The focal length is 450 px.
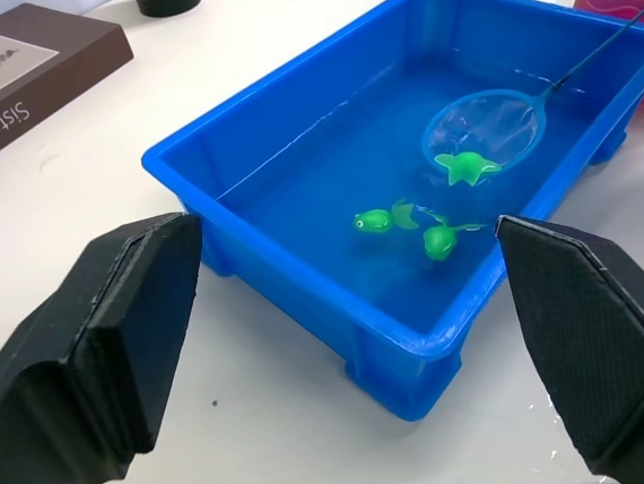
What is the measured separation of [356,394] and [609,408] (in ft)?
0.48

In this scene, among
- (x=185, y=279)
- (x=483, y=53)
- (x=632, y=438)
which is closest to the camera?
(x=632, y=438)

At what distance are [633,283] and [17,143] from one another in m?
0.47

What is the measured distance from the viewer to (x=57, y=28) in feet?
1.43

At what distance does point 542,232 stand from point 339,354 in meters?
0.15

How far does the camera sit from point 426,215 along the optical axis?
0.815 ft

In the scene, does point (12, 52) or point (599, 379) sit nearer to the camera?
point (599, 379)

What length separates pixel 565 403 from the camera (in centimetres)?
7.3

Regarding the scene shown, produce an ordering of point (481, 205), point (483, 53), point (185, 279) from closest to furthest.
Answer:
point (185, 279) → point (481, 205) → point (483, 53)

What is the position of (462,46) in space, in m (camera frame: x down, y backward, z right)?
(-0.152, -0.339, 0.110)

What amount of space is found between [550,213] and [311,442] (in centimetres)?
14.2

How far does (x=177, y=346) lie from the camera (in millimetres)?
80

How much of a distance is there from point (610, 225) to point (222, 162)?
229 millimetres

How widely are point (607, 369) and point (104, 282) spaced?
0.07 metres

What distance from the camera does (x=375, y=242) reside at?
24.4cm

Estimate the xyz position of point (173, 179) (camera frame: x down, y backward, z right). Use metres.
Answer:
(-0.030, -0.208, -0.071)

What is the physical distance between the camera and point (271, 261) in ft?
0.58

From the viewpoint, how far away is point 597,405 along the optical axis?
6.5cm

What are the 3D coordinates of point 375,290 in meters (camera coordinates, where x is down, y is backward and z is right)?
(0.025, -0.227, 0.028)

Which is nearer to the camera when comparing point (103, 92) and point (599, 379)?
point (599, 379)

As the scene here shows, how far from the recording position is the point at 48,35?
0.43 metres

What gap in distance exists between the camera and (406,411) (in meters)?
0.19
